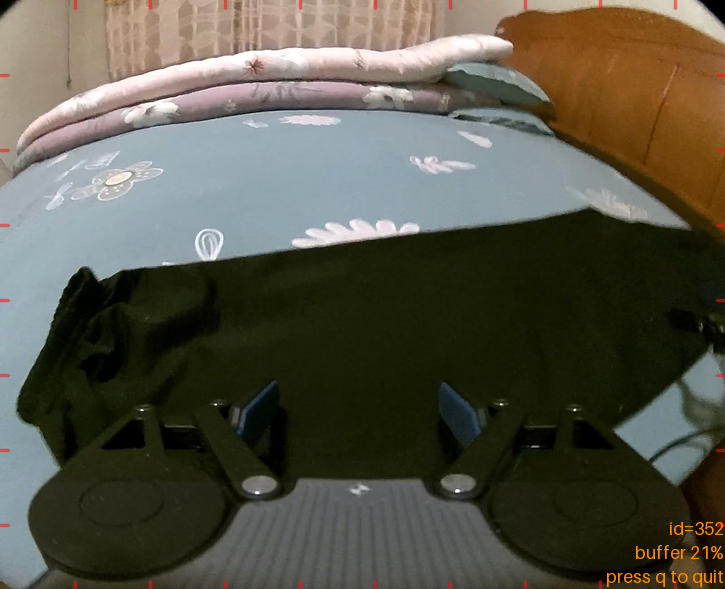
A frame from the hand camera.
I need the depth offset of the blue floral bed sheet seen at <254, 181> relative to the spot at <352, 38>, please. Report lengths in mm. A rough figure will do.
-1403
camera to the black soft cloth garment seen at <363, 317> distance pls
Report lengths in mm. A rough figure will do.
216
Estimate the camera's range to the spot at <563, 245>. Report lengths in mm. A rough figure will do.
317
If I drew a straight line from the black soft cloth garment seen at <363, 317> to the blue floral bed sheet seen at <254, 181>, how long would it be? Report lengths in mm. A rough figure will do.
290
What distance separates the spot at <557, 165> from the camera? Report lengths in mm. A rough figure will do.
652
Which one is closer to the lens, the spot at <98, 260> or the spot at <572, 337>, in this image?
spot at <572, 337>
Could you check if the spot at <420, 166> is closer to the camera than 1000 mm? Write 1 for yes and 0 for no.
1
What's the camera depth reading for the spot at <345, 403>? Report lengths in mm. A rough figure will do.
171
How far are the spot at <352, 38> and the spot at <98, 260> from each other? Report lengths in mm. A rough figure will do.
2407
